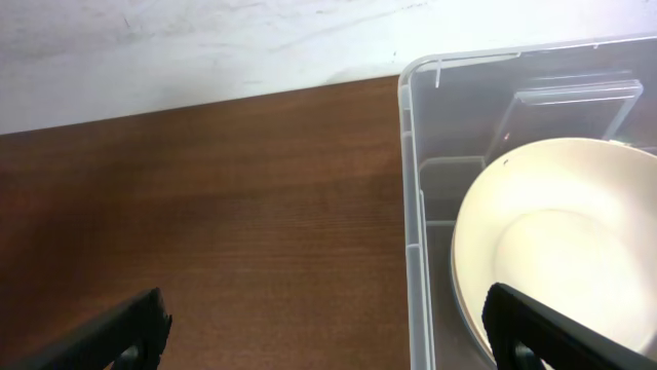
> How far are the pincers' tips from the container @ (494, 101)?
10.1 inches
